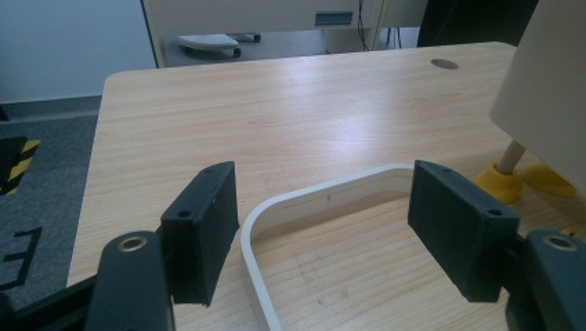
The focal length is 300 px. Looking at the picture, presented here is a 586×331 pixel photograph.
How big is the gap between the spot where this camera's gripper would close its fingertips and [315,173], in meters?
0.178

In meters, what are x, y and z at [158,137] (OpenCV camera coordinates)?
(-0.144, -0.030, 0.318)

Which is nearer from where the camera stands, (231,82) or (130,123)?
(130,123)

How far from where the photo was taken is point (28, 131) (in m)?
1.239

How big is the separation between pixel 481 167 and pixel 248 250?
266mm

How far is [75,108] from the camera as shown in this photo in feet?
4.423

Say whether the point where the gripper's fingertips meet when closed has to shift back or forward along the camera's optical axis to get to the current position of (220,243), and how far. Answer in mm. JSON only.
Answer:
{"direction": "back", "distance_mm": 28}

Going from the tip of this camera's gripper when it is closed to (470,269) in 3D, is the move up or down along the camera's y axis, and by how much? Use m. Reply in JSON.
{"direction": "down", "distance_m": 0.018}

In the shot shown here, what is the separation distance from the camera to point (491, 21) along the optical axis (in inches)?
51.38

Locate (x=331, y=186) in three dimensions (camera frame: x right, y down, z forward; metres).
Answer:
(0.029, 0.016, 0.233)

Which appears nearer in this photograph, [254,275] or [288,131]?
[254,275]

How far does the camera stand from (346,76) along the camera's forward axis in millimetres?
466

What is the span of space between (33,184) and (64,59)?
537mm

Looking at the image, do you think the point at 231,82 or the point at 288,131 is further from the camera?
the point at 231,82

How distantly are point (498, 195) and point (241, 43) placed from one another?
2147 mm

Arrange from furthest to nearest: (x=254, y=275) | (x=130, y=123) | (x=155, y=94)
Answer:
(x=155, y=94) > (x=130, y=123) > (x=254, y=275)

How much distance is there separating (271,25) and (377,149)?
1.318 meters

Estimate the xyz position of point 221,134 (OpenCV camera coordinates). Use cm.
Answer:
(-7.9, -3.4, 32.9)

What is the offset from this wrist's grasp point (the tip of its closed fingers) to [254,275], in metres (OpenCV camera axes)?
(-0.032, 0.056, 0.059)

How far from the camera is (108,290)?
0.053 m

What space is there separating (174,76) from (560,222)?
1.553ft

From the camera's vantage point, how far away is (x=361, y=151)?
1.058ft

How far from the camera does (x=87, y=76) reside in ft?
4.247

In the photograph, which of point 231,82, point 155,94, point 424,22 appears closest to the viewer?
point 155,94

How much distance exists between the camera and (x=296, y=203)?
0.744 ft

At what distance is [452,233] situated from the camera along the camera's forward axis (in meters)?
0.079
